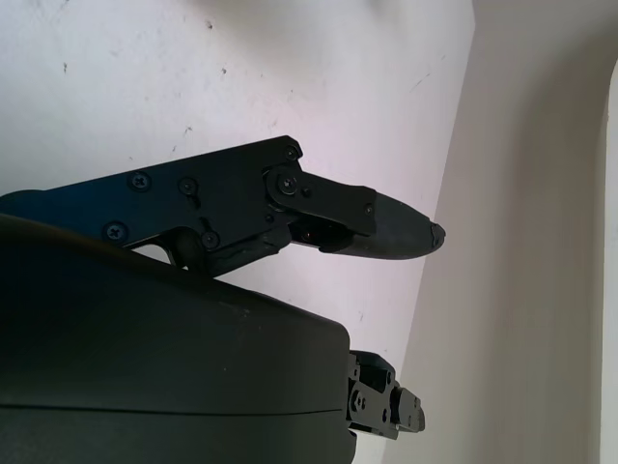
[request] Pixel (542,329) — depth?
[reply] 589 millimeters
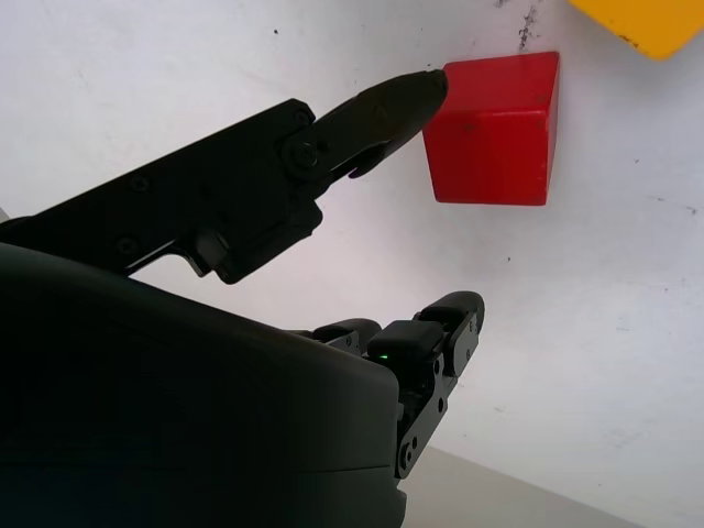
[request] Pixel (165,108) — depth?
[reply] 300 millimeters
